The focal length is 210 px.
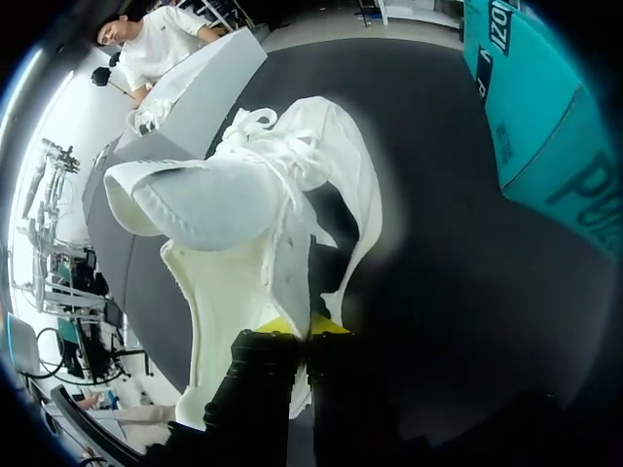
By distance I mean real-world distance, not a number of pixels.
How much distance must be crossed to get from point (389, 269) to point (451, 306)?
0.067 m

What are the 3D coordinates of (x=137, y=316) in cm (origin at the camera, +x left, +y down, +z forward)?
(35.0, 16.9, 30.1)

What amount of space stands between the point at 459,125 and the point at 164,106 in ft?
1.579

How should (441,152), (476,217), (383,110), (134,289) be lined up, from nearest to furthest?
(476,217), (441,152), (383,110), (134,289)

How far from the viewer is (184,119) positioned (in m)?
0.231

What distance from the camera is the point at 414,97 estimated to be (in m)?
0.182

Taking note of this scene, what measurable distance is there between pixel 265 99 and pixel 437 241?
30.9cm

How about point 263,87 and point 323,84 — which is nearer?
point 323,84

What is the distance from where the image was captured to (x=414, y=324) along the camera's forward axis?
14.4 cm

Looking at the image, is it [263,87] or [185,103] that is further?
[263,87]

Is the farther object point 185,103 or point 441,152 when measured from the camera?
point 185,103

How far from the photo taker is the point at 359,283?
0.170 meters

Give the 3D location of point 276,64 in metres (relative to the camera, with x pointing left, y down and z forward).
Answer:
(0.054, -0.333, 0.294)

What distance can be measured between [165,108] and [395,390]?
546mm

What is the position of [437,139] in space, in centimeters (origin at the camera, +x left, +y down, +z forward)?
(-13.9, -10.1, 16.5)

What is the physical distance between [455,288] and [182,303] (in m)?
0.326

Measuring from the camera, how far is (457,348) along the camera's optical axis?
0.402 ft

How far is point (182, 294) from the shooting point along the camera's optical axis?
0.817 feet

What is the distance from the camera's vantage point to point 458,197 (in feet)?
0.487

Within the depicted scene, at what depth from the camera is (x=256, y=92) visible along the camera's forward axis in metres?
0.287

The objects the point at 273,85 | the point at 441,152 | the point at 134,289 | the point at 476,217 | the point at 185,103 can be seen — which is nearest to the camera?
the point at 476,217

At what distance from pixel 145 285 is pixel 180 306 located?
0.134 metres

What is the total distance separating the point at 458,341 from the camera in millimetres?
124
